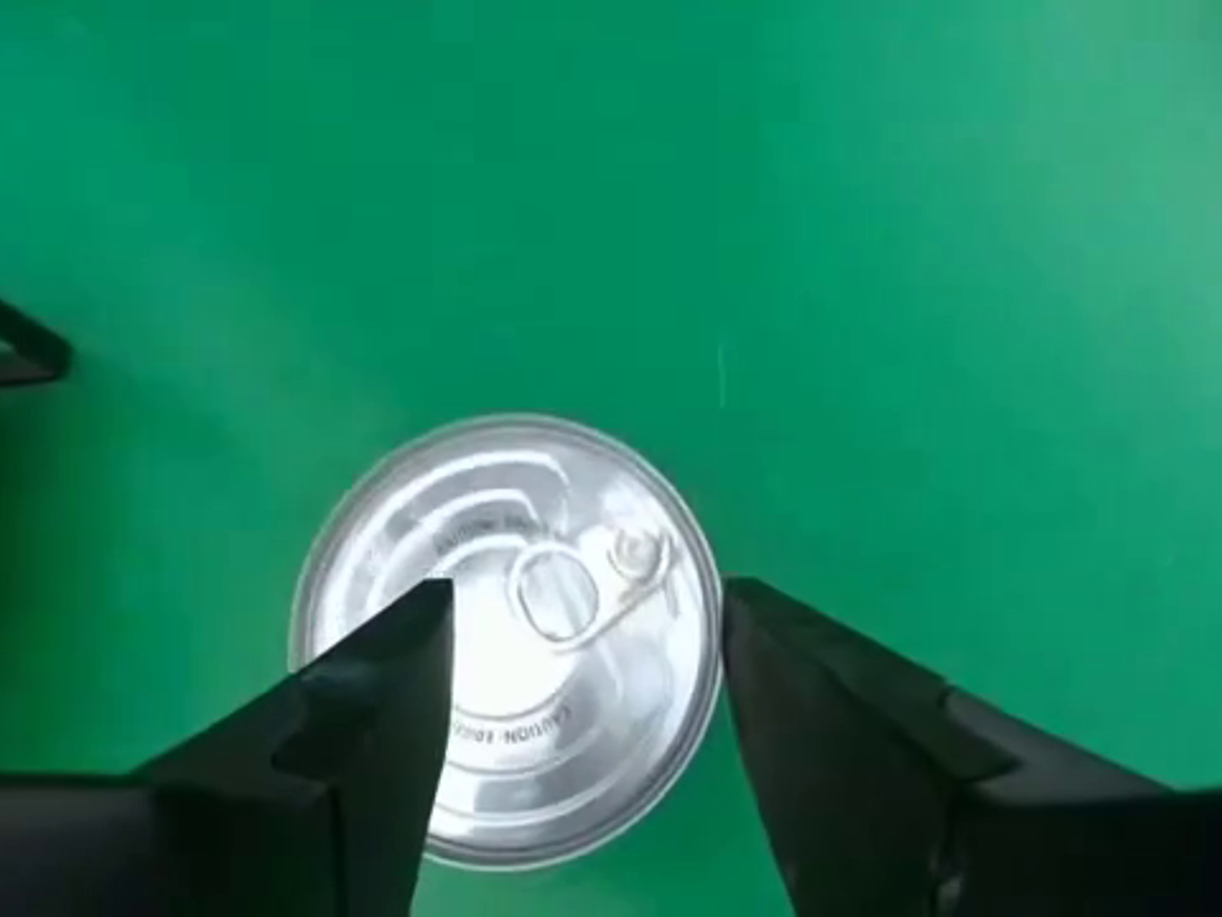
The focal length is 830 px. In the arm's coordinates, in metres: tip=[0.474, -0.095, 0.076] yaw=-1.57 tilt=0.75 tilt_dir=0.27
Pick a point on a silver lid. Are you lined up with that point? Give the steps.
Silver lid: pixel (512, 635)
Where the gripper would land, going straight down: (635, 653)
Offset right in the image ~ -0.022 m
Offset up in the image ~ 0.004 m
Image right, in the arm's axes = (cos(yaw), sin(yaw)) = (cos(-1.57), sin(-1.57)) = (0.001, -1.000)
Image up, in the arm's axes = (-sin(yaw), cos(yaw)) = (1.000, 0.001)
Move = offset right * image right + offset up * image up = -0.022 * (0.001, -1.000) + 0.004 * (1.000, 0.001) = (0.004, 0.022) m
Goal = tip + move = (0.474, -0.095) + (0.004, 0.022) = (0.478, -0.073) m
Distance to move = sqrt(0.004**2 + 0.022**2) = 0.022 m
Lined up (within 0.02 m)? 0.022 >= 0.02, so no
